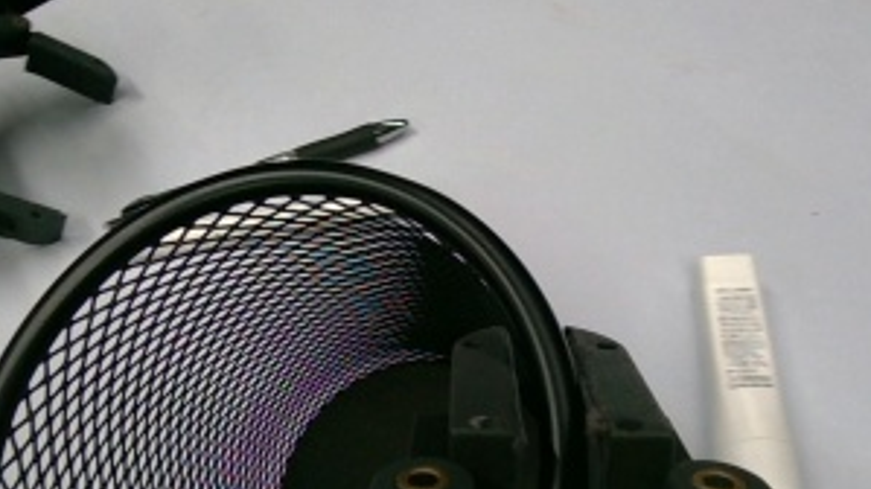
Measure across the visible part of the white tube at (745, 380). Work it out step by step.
Physical size ~ 1.9 cm
Edge pixels: (715, 387), (775, 375)
Size in pixels = sqrt((775 - 715)**2 + (387 - 375)**2) = 61 px
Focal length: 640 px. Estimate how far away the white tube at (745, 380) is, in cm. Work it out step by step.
Distance from the camera = focal length * physical size / size in pixels = 640 * 1.9 / 61 = 19.9 cm
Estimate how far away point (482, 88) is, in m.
0.31
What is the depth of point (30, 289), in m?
0.29
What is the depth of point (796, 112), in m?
0.27
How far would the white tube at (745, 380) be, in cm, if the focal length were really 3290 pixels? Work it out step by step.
Distance from the camera = focal length * physical size / size in pixels = 3290 * 1.9 / 61 = 102.5 cm
